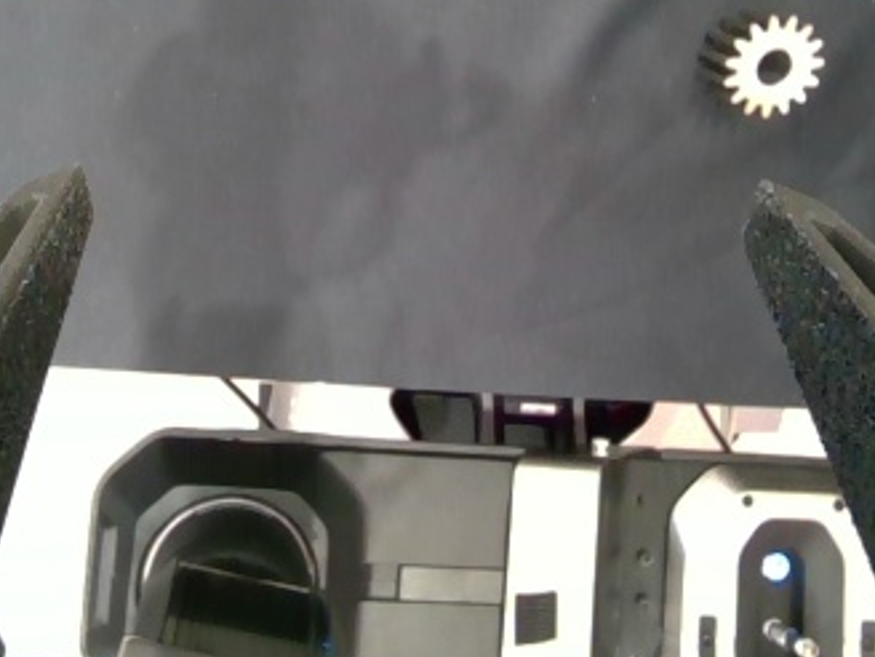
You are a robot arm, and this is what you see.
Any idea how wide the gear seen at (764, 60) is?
4.0 centimeters.
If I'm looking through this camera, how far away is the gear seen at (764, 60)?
35.8 centimeters.
